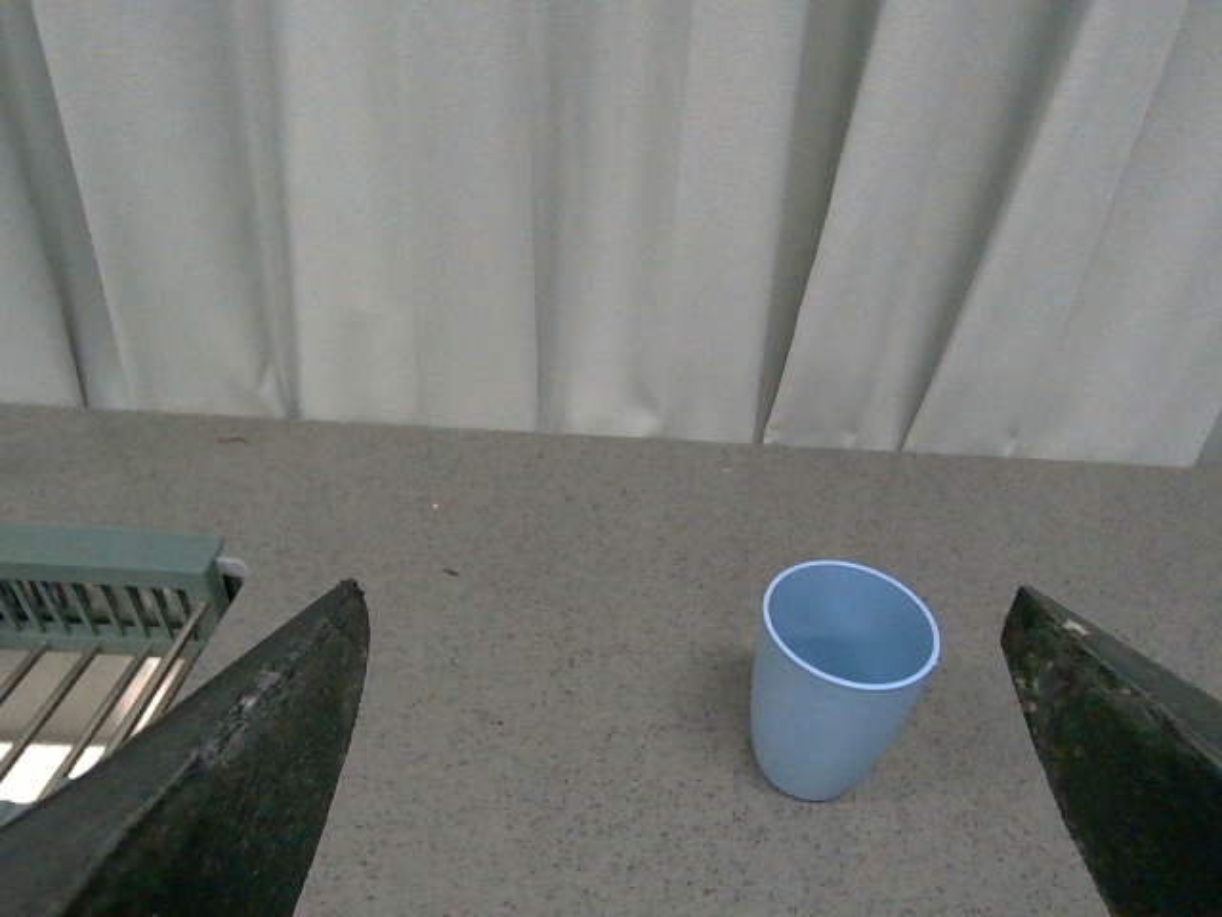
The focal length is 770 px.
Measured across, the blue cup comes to 3 in.
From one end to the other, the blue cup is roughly 5 in.
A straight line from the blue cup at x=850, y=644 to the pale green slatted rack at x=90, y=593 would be 19 in long.
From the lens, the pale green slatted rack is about 20 in away.
